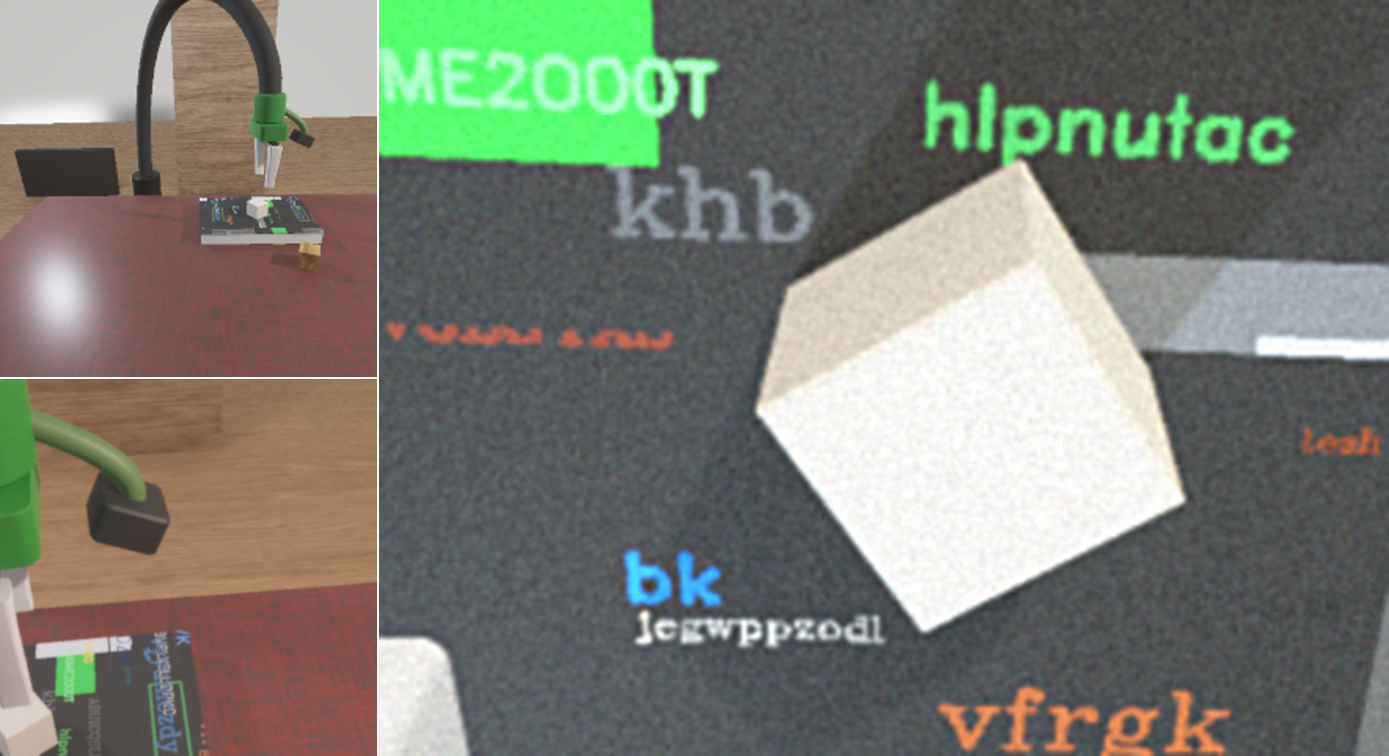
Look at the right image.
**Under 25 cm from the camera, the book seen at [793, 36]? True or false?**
true

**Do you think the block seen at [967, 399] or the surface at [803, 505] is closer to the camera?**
the block seen at [967, 399]

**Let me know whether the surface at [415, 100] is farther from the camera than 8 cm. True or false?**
true

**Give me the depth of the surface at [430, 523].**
19.2 cm

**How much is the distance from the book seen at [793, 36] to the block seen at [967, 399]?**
4.8 cm

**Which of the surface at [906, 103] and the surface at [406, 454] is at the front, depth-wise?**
the surface at [906, 103]

